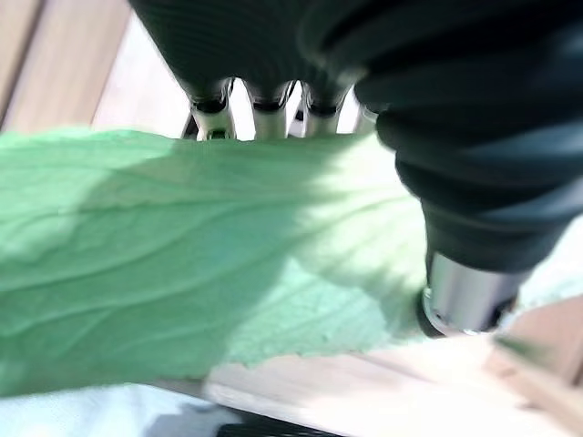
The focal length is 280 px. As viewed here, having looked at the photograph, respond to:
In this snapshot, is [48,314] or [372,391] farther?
[372,391]

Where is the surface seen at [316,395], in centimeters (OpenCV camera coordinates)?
(1.2, 10.5, 18.7)

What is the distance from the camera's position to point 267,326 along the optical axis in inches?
4.29

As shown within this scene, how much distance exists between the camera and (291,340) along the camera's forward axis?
0.109 meters

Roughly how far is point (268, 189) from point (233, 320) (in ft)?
0.182

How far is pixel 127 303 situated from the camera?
10.8 cm

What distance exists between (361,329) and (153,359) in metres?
0.077

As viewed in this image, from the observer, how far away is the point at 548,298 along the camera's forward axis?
0.137 m

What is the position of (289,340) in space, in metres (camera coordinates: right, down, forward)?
(-0.003, 0.040, 0.109)

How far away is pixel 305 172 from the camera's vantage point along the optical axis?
12.7 cm

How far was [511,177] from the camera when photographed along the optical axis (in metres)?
0.049

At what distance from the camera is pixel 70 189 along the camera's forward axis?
117 millimetres

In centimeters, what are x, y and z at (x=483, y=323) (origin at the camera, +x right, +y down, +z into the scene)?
(5.0, 2.4, 7.8)

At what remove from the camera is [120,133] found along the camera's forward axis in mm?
128

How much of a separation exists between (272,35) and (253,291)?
82 mm

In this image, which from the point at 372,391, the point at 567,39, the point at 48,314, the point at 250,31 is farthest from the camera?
the point at 372,391

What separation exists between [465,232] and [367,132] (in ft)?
0.284

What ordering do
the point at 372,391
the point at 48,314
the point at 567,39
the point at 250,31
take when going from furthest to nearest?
the point at 372,391 → the point at 48,314 → the point at 250,31 → the point at 567,39

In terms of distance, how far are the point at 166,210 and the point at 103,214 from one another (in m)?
0.024

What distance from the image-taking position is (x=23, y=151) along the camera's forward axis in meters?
0.120

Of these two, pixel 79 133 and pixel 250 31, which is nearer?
pixel 250 31

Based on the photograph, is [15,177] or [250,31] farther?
[15,177]

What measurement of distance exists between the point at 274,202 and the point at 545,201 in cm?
8.9
